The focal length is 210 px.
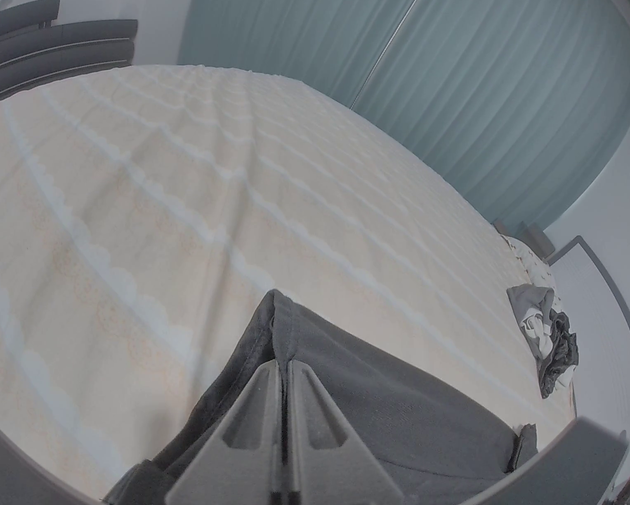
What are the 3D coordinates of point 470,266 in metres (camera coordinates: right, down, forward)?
(0.355, 0.031, 0.439)

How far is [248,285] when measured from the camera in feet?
0.493

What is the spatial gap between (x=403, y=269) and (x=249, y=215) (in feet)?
0.662

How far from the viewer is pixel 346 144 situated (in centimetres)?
49.6

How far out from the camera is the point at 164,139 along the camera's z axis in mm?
199

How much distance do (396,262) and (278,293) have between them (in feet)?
0.583

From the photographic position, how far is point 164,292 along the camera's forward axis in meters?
0.116

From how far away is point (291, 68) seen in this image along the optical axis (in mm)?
1188

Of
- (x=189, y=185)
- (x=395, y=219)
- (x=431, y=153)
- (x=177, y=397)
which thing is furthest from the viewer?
(x=431, y=153)

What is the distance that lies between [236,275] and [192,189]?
0.329 ft

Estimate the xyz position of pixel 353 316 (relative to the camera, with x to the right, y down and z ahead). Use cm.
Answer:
(3.5, 5.6, 18.6)

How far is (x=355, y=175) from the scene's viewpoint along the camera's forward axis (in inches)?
15.36

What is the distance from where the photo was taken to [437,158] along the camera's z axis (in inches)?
50.51

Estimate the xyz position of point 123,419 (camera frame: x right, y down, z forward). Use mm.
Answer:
(-93, 86, 64)

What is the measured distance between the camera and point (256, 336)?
0.125m

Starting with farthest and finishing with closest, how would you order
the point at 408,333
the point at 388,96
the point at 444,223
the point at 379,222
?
1. the point at 388,96
2. the point at 444,223
3. the point at 379,222
4. the point at 408,333

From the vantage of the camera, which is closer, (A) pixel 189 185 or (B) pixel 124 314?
(B) pixel 124 314

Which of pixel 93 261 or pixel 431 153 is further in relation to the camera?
pixel 431 153

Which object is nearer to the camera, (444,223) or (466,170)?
(444,223)

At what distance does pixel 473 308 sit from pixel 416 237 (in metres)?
0.162

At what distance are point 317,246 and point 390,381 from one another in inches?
5.57

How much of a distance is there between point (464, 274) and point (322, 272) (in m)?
0.349

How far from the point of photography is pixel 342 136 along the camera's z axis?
0.529 metres
